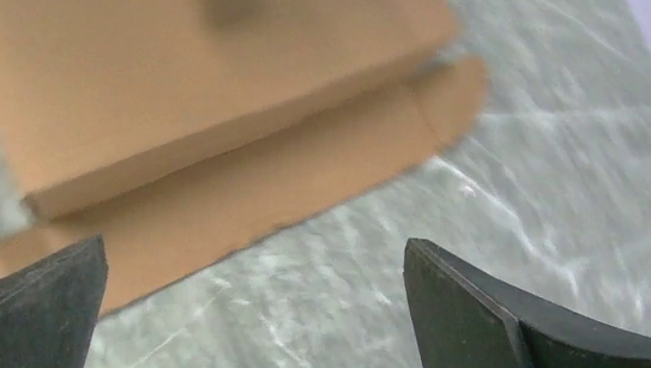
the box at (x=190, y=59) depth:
25 cm
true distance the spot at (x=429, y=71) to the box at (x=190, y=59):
19 cm
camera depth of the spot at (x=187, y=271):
28 cm
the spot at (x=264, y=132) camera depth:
30 cm
